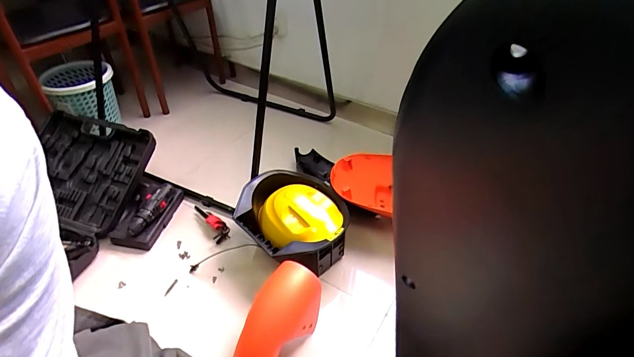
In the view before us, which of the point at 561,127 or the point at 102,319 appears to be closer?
the point at 561,127

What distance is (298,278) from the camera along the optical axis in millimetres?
790

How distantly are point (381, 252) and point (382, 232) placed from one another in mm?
67

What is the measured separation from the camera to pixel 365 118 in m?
1.571

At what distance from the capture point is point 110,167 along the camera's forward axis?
110.7 cm

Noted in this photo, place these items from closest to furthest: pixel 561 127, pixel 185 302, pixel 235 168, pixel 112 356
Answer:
pixel 561 127
pixel 112 356
pixel 185 302
pixel 235 168

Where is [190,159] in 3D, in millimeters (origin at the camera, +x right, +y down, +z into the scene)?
(-496, -73, 1442)

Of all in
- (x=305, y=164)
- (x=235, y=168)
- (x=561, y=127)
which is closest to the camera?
(x=561, y=127)

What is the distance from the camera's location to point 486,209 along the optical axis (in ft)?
0.868

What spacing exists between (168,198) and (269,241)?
0.380 metres

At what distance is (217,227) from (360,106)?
0.771m

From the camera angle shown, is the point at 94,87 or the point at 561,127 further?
the point at 94,87

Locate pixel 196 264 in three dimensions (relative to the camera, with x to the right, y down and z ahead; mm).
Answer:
(-325, 233, 992)

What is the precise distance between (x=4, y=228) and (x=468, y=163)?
0.246 m

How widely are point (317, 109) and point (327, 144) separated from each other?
0.148 metres

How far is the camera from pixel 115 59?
1.596 meters

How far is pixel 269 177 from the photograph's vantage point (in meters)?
1.066

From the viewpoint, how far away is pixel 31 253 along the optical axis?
7.00 inches

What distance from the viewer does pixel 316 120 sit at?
4.863 ft

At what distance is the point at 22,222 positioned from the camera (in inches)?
6.71

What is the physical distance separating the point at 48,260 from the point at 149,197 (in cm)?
94.1

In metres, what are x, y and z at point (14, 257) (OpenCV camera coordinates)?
(-0.138, 0.036, 0.168)

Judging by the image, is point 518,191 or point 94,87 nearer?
point 518,191
